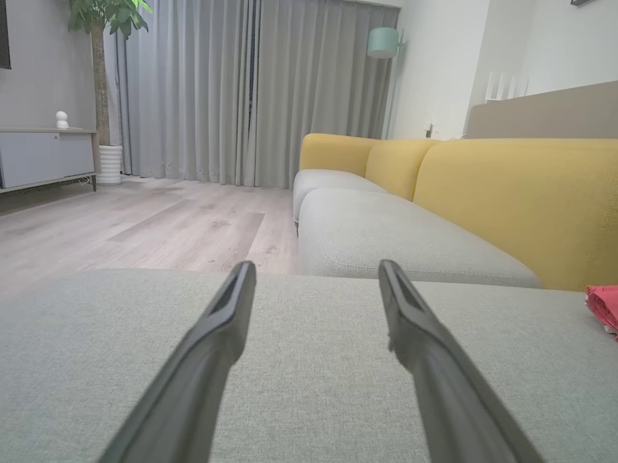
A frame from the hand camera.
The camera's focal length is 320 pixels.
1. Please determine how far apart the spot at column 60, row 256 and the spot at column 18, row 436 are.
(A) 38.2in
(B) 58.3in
B
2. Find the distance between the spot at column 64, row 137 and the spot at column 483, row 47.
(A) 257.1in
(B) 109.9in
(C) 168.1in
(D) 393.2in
B
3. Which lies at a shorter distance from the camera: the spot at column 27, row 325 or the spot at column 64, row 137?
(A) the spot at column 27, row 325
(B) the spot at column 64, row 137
A
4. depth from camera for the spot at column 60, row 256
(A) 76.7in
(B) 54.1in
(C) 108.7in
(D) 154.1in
B
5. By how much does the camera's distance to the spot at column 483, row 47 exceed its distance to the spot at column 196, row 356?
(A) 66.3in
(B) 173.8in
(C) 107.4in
A
